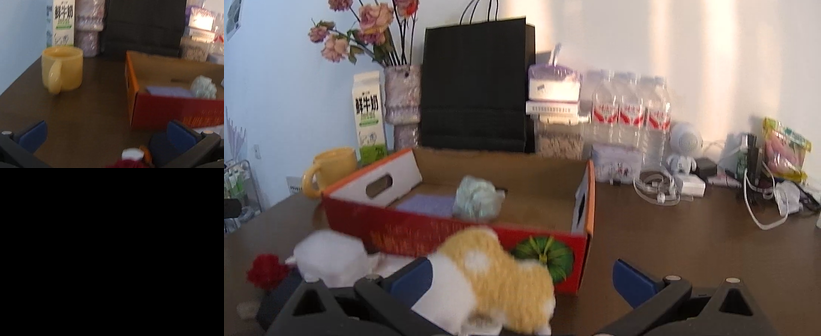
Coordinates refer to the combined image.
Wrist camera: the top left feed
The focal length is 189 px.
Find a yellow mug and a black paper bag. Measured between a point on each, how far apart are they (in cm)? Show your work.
Yellow mug: pixel (61, 70), depth ≈ 38.9 cm
Black paper bag: pixel (147, 10), depth ≈ 58.4 cm
Difference across the image ≈ 30.5 cm
Depth difference = 58.4 - 38.9 = 19.5 cm
Distance = √(difference across the image² + depth difference²) = √(30.5² + 19.5²) = 36.2 cm
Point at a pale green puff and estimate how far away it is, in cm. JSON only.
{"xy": [203, 86], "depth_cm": 38.8}
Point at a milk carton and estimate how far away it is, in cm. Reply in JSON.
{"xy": [61, 20], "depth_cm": 54.7}
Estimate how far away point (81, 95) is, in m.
0.408
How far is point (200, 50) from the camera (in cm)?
62.0
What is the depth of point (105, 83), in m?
0.473
